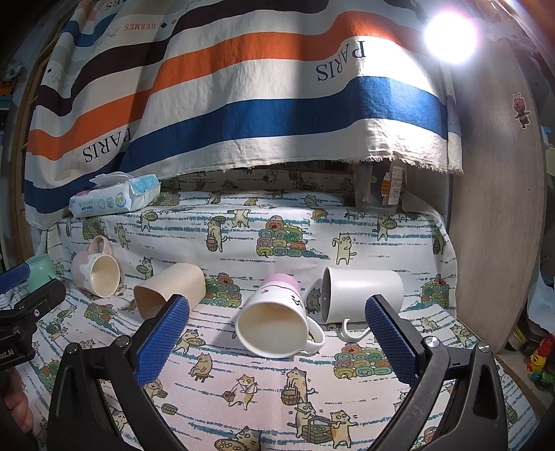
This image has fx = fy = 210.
**Question:** Is point (x=380, y=323) nearer to the camera than point (x=293, y=282), or the other way round?
**Answer:** point (x=380, y=323)

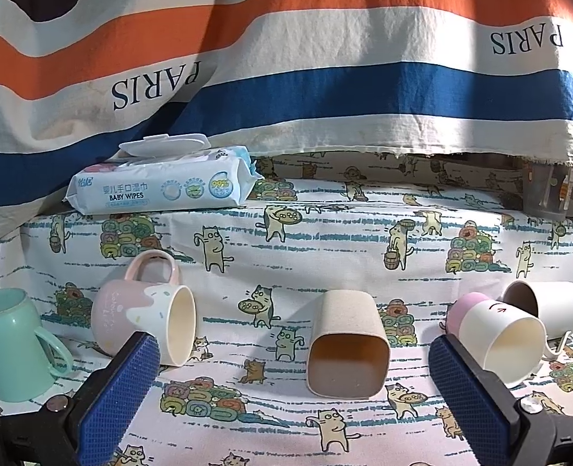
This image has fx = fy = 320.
**Question:** Is point (x=141, y=437) nearer to the camera than point (x=475, y=445), or the other way round?
**Answer:** point (x=475, y=445)

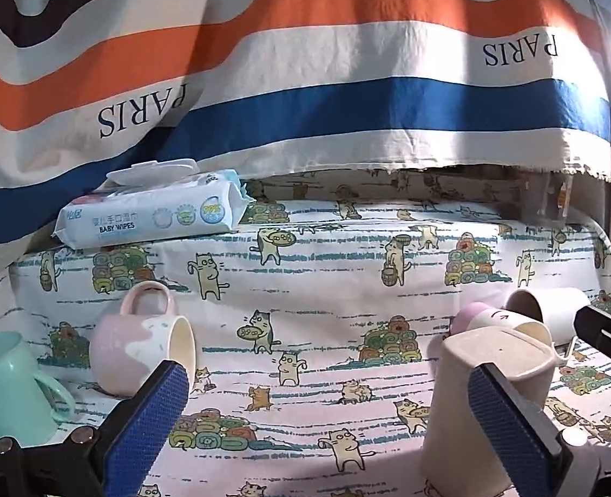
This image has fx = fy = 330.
**Question:** Is point (x=573, y=124) nearer to the camera than point (x=434, y=481), or the other way round?
**Answer:** point (x=434, y=481)

